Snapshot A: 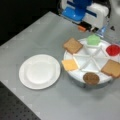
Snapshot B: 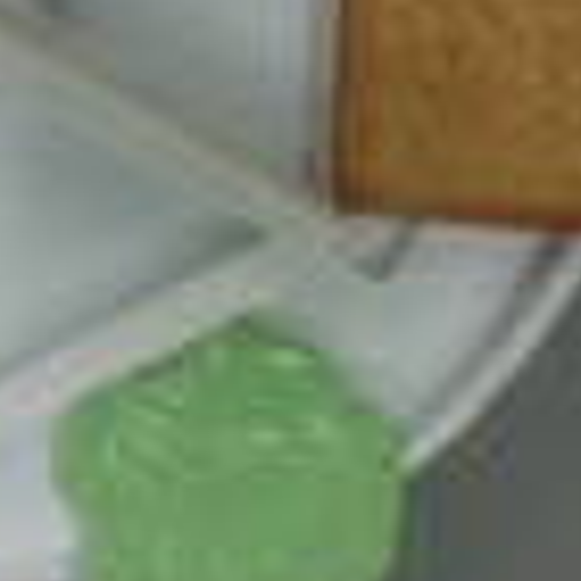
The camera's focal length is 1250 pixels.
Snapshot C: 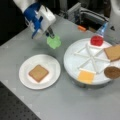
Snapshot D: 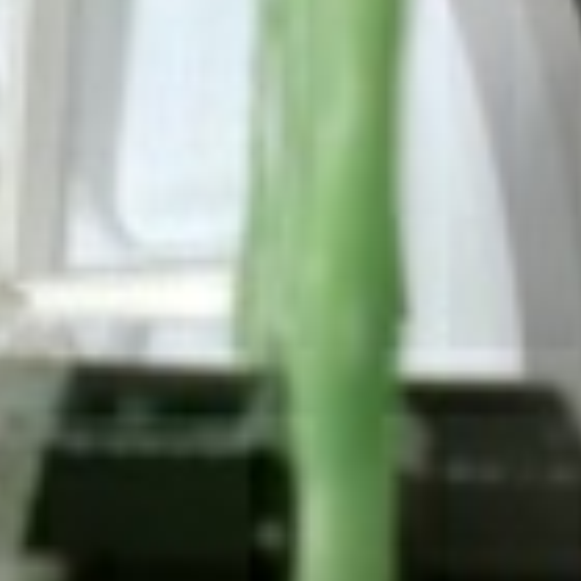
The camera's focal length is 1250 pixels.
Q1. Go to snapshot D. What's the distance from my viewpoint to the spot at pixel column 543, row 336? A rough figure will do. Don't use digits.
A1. Sixteen centimetres.

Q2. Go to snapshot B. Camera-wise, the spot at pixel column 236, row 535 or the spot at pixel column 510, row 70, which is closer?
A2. The spot at pixel column 510, row 70.

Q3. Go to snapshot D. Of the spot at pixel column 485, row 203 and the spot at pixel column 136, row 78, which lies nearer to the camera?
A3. The spot at pixel column 485, row 203.

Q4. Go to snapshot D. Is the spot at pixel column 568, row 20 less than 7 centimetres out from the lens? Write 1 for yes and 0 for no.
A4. 0

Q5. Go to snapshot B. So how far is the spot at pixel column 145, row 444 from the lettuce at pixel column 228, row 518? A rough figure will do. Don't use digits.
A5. Two centimetres.

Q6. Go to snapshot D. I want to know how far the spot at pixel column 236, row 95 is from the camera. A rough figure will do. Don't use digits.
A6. Twenty-two centimetres.

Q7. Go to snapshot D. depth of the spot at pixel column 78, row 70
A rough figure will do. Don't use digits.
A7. Twenty-five centimetres.

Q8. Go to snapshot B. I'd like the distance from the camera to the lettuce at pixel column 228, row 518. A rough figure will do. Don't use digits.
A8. Twenty-five centimetres.

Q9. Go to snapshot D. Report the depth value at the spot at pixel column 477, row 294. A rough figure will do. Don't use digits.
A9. Seventeen centimetres.

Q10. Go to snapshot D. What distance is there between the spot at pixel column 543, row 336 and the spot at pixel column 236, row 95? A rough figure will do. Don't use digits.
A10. Eight centimetres.

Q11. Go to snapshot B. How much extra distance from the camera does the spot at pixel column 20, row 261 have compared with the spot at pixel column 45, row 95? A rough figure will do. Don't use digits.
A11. Three centimetres.

